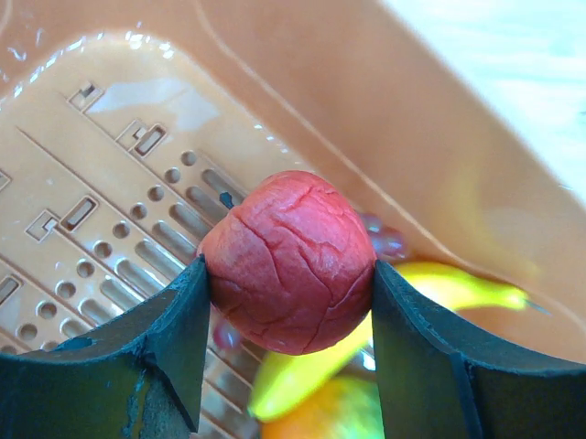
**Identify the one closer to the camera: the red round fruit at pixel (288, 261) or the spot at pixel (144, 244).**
the red round fruit at pixel (288, 261)

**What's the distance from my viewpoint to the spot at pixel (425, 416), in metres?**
0.081 metres

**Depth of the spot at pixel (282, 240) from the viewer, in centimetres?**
12.0 centimetres

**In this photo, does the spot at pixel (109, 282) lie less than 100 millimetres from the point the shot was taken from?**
no

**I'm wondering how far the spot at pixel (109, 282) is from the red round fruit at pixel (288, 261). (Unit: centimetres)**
17.2 centimetres

